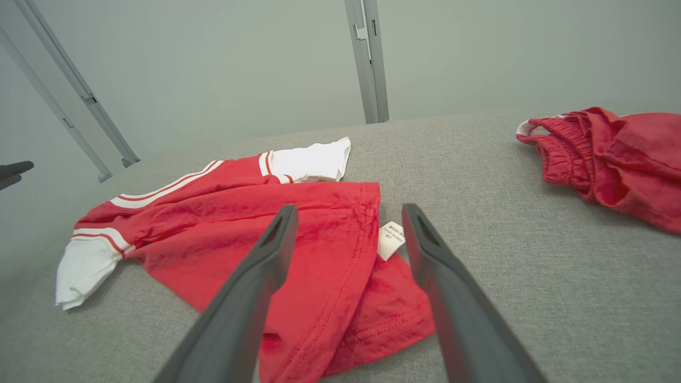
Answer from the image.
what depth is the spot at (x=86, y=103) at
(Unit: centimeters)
about 94 cm
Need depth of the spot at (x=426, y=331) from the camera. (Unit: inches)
about 6 in
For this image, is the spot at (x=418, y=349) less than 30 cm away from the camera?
yes
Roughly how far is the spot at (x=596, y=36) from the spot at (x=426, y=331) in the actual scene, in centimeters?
about 78 cm
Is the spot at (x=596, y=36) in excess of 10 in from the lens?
yes
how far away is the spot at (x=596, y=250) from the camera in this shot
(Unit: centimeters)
about 18 cm
